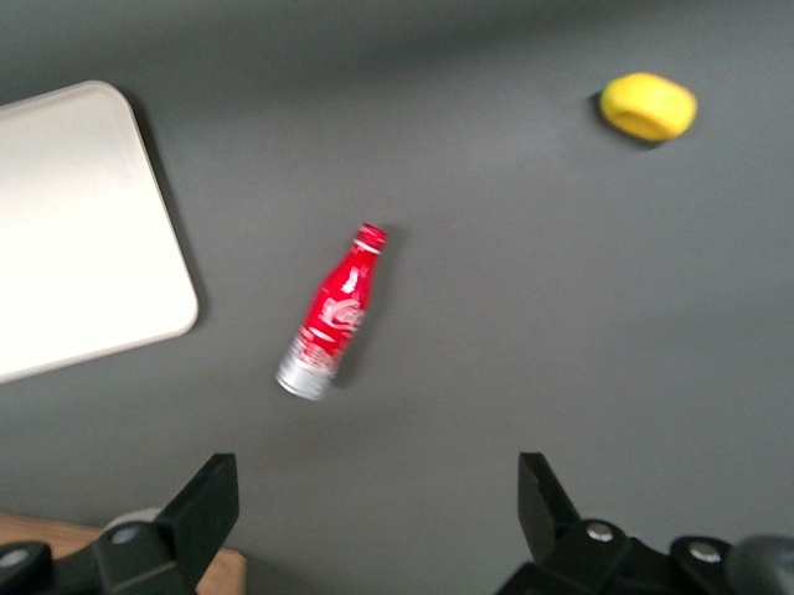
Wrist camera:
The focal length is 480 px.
(1) Check whether the bottle at [307, 371] measures more than 8 centimetres from side to side. Format: JSON
Solution: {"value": false}
(2) How big is the bottle at [307, 371] along its longest side? (in centimeters) Format: JSON
Solution: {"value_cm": 19.1}
